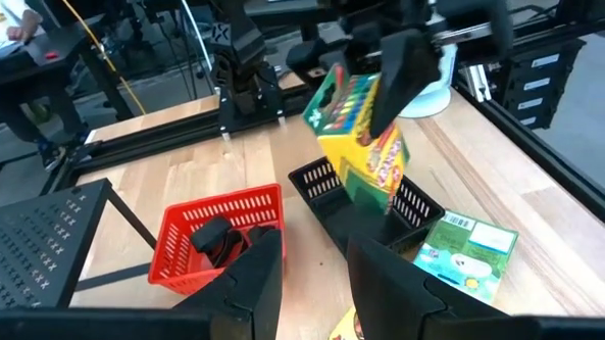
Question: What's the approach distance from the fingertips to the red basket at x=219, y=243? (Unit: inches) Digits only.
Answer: 9.7

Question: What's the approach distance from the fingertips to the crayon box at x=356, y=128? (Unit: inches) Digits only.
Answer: 5.5

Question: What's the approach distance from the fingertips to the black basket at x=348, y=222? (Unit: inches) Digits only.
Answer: 10.8

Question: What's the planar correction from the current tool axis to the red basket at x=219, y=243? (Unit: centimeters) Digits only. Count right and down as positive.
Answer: -8.4, 13.9

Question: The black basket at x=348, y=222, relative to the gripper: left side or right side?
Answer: right

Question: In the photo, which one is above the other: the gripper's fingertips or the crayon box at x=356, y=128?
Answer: the crayon box at x=356, y=128

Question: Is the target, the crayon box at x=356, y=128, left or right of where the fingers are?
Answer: right

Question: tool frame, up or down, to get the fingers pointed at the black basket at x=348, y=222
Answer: down

